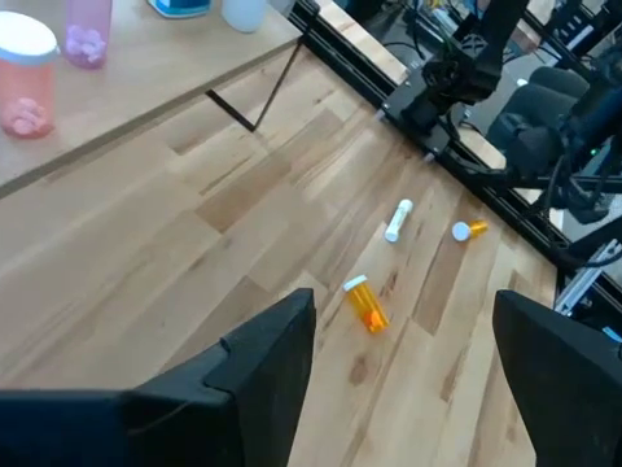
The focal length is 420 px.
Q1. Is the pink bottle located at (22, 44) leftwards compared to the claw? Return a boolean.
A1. True

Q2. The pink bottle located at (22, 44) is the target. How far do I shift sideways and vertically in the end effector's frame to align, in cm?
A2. 17.0 cm left / 7.3 cm up.

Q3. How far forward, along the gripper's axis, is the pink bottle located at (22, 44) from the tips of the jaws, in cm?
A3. 10.9 cm.

